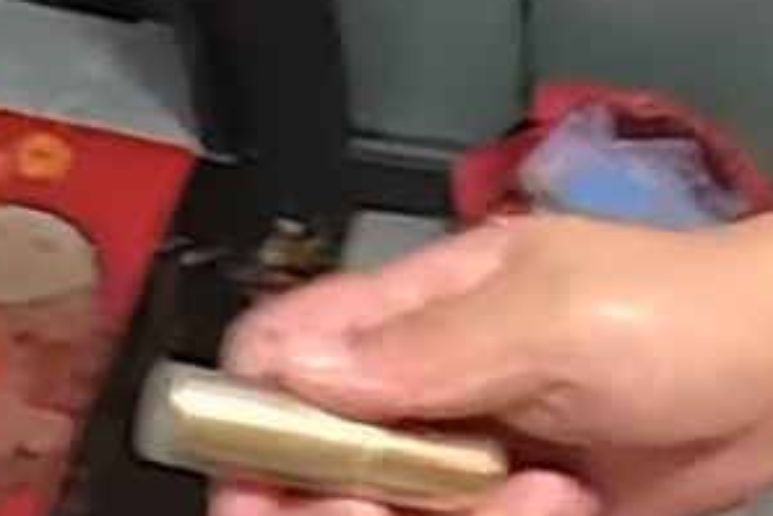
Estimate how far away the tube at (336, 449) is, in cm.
39.1
